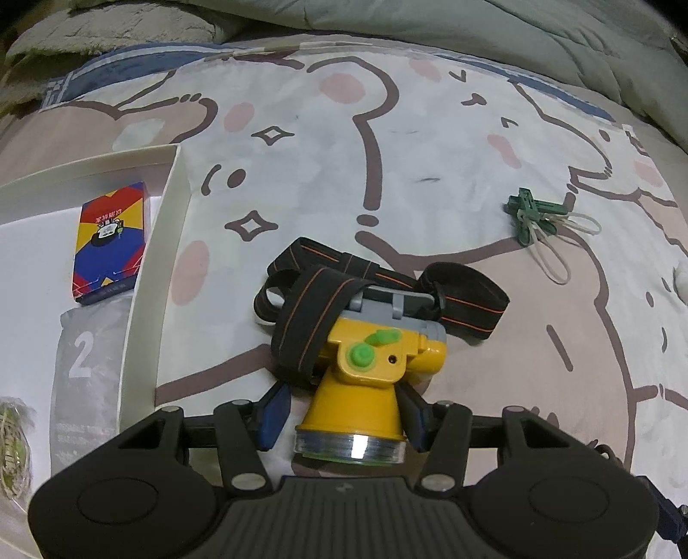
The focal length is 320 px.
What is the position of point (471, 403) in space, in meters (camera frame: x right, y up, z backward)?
(0.072, -0.050, -0.168)

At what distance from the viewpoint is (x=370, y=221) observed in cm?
21.4

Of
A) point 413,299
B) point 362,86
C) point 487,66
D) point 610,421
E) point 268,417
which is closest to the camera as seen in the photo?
point 268,417

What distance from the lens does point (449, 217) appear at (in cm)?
22.0

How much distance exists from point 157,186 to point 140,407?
0.562ft

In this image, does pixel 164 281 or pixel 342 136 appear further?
pixel 342 136

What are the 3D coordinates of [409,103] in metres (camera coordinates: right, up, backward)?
(0.064, 0.206, -0.261)

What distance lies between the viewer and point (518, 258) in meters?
0.209

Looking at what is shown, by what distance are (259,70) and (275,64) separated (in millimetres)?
19

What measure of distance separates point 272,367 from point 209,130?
0.767 ft

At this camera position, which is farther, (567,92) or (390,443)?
(567,92)

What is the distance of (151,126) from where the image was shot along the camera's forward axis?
248mm

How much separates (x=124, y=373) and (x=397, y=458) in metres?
0.126

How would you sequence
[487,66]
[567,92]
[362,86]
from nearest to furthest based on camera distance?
[362,86] < [487,66] < [567,92]

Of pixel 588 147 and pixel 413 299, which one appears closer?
pixel 413 299

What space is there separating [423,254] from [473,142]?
149 mm

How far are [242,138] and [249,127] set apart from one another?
17 millimetres

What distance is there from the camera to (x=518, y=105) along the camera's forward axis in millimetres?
281

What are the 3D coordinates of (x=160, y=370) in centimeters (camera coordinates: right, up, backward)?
(-10.9, -3.3, -16.7)

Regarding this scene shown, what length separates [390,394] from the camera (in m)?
0.122

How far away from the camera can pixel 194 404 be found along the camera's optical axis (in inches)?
6.30

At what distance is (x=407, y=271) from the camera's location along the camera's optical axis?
0.200m

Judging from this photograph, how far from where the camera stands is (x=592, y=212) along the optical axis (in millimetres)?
241
